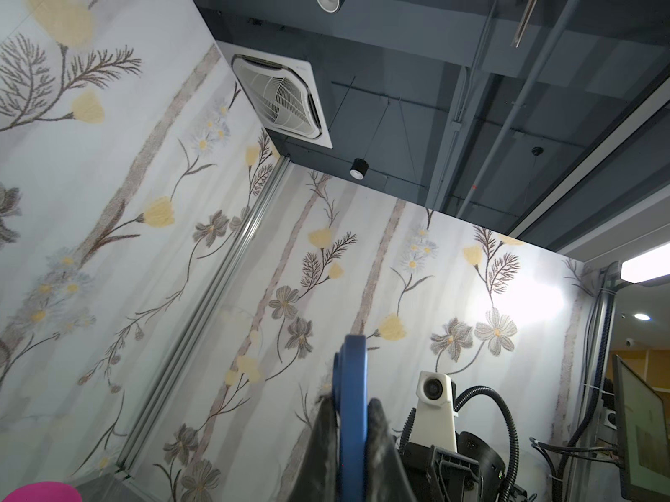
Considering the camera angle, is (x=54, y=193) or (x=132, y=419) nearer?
(x=54, y=193)

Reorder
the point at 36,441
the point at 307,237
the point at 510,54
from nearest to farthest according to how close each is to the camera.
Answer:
1. the point at 36,441
2. the point at 307,237
3. the point at 510,54

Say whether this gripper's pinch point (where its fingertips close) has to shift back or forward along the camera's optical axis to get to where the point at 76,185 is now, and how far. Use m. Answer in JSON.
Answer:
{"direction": "forward", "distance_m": 0.422}

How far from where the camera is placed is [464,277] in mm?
796

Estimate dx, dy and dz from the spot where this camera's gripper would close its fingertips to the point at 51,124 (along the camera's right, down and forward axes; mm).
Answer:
(-441, -233, 366)

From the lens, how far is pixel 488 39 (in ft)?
5.670

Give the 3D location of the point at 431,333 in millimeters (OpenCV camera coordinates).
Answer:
(273, 214, 766)

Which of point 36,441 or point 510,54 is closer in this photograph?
point 36,441

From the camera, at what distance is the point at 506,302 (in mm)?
755

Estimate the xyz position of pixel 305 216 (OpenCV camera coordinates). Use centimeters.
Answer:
(-9.2, -11.0, 94.7)

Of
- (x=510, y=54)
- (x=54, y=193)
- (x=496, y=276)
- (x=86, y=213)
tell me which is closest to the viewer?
(x=54, y=193)

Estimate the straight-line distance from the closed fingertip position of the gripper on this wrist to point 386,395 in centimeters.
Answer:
72.9

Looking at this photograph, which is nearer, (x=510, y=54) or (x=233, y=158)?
(x=233, y=158)

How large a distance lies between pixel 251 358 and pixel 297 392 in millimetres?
163

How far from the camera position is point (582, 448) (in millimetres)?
552

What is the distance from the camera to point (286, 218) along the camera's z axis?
0.957m

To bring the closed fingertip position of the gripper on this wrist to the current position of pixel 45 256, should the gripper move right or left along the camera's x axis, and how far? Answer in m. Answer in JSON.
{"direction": "left", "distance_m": 0.498}

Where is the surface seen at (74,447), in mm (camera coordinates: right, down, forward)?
(-580, 412, 672)

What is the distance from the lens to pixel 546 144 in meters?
2.724

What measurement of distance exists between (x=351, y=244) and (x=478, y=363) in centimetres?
47.1

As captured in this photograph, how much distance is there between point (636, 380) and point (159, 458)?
1179 millimetres

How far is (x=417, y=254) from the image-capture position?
84.2cm

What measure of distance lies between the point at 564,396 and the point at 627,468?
0.217 meters

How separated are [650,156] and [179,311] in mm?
3208

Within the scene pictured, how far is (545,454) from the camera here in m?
0.614

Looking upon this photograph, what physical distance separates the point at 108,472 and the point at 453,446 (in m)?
0.907

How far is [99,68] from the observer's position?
489 millimetres
